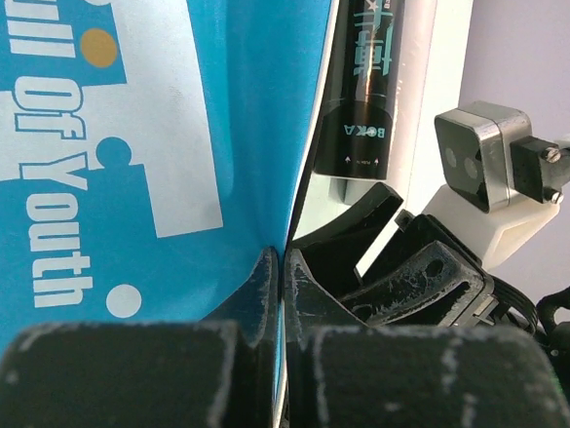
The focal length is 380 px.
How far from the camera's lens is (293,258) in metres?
0.131

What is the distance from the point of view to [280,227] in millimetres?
140

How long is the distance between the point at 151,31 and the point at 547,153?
16.1cm

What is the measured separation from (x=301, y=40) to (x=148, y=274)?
10.9cm

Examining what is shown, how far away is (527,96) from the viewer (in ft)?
2.331

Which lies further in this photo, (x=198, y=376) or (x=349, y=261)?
(x=349, y=261)

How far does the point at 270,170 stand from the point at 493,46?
79.6 cm

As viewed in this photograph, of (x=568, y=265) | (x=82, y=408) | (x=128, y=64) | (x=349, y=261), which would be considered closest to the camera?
(x=82, y=408)

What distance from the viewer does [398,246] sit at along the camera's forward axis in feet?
0.646

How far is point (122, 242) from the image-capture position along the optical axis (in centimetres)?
15.4

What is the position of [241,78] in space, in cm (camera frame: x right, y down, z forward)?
(-1.7, -5.2, 14.5)

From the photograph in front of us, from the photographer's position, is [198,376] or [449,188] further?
[449,188]

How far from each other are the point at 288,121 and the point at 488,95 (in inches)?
30.03

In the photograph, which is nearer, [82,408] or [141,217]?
[82,408]

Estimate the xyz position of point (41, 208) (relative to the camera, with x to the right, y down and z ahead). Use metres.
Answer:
(-0.093, -0.002, 0.145)

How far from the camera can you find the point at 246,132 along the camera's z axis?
5.84 inches

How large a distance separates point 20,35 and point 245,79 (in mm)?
81

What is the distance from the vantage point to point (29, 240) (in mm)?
146

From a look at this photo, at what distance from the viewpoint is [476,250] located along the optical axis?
0.172m

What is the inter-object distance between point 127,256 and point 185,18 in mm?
96

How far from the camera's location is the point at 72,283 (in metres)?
0.152

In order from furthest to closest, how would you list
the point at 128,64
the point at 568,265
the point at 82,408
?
1. the point at 568,265
2. the point at 128,64
3. the point at 82,408

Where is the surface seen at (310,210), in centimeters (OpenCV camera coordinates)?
(2.5, -0.4, 37.0)
